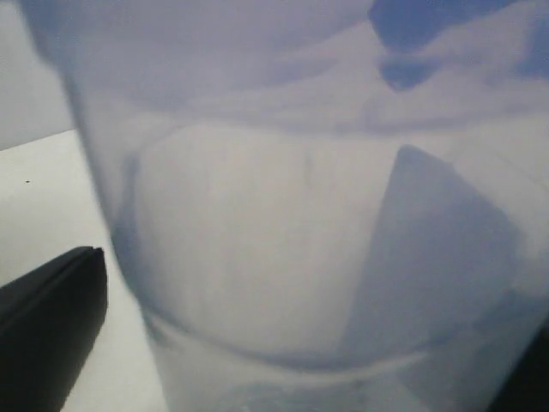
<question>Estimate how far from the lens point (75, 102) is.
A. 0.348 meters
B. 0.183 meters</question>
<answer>A</answer>
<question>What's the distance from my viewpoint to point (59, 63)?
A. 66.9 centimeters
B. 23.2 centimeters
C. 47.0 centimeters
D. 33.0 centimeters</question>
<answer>D</answer>
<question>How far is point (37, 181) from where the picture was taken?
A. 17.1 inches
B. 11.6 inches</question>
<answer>B</answer>
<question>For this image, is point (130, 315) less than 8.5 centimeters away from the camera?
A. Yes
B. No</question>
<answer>B</answer>
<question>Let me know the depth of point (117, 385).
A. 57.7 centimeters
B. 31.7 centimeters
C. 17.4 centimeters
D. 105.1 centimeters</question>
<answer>C</answer>
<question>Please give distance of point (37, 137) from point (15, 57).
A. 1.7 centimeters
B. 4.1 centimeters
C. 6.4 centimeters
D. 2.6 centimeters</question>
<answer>C</answer>
